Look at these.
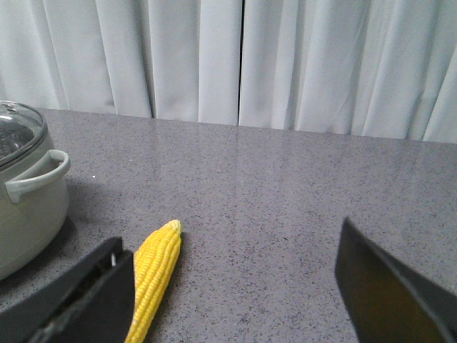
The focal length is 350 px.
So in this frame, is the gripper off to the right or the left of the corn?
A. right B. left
A
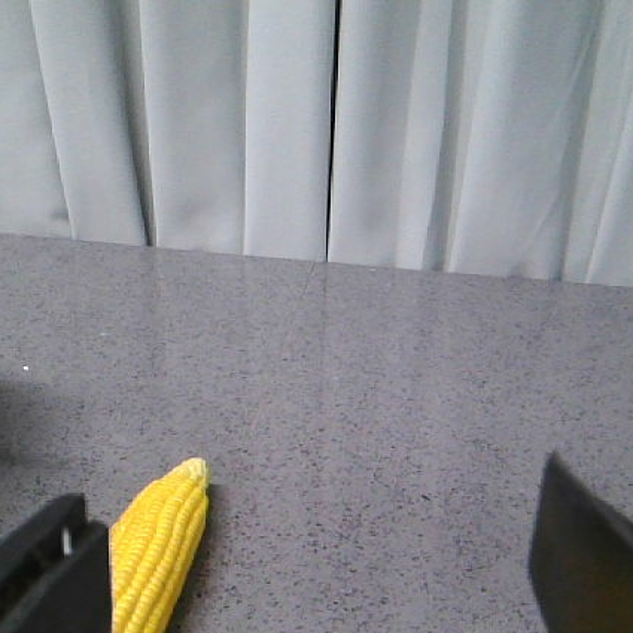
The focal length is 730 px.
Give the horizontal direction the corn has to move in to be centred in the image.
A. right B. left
A
